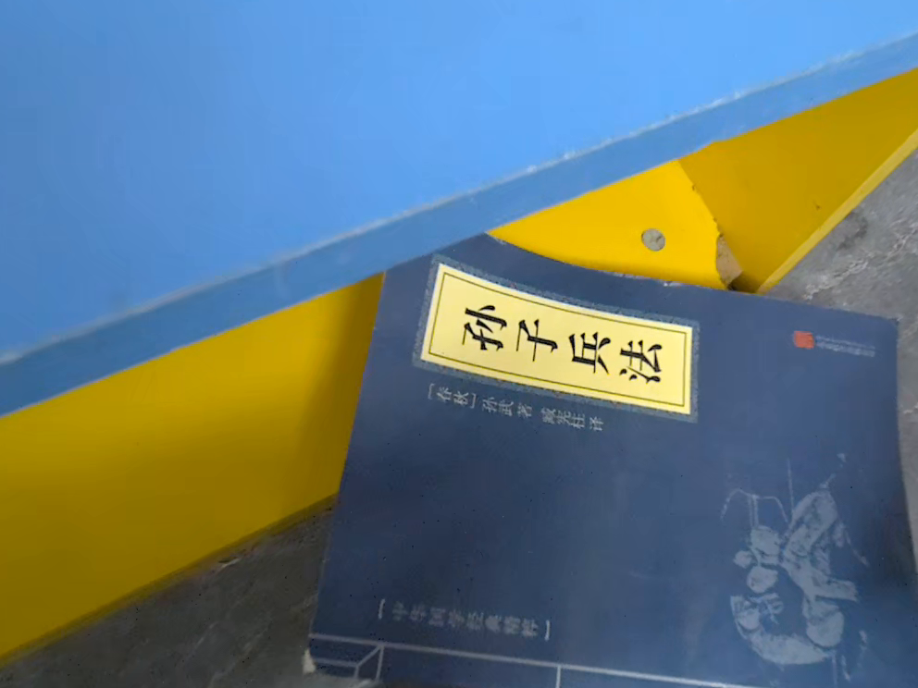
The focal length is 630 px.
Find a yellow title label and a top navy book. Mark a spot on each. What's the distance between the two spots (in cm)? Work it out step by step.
Yellow title label: at (507, 334), depth: about 20.2 cm
Top navy book: at (618, 522), depth: about 18.8 cm
Difference across the image: about 6.4 cm
Depth difference = 20.2 - 18.8 = 1.4 cm
Total distance = sqrt(difference across the image^2 + depth difference^2) = sqrt(6.4^2 + 1.4^2) = 6.6 cm
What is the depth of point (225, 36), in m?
0.09
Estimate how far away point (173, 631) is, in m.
0.19
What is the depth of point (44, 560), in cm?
18.5
